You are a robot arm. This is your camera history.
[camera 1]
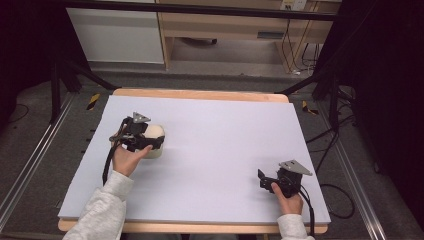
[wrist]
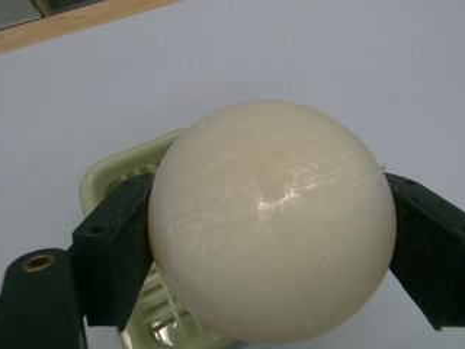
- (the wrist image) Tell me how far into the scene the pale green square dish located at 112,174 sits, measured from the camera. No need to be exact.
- I'd estimate 19 cm.
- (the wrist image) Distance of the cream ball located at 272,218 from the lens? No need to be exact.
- 7 cm from the camera.
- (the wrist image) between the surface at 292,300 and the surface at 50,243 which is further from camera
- It's the surface at 50,243.
